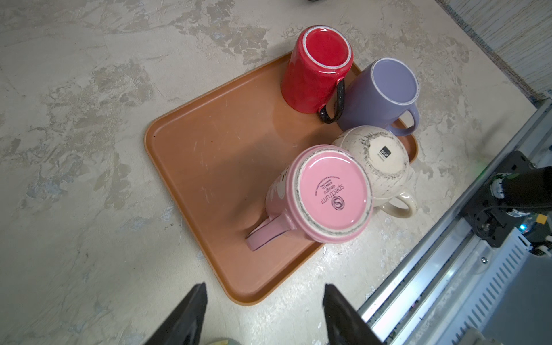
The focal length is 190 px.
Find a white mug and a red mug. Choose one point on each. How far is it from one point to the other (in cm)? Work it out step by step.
White mug: pixel (376, 149), depth ≈ 22.5 cm
Red mug: pixel (320, 60), depth ≈ 26.4 cm
Offset in the image plane ≈ 12.8 cm
Depth offset = 26.4 - 22.5 = 3.9 cm
Total distance = √(offset in the image plane² + depth offset²) = √(12.8² + 3.9²) = 13.4 cm
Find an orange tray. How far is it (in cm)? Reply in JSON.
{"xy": [221, 145], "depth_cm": 29.2}
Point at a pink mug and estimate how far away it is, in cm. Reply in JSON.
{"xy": [319, 195], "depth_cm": 17.4}
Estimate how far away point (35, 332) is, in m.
0.208
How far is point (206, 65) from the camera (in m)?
0.331
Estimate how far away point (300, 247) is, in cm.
26.9
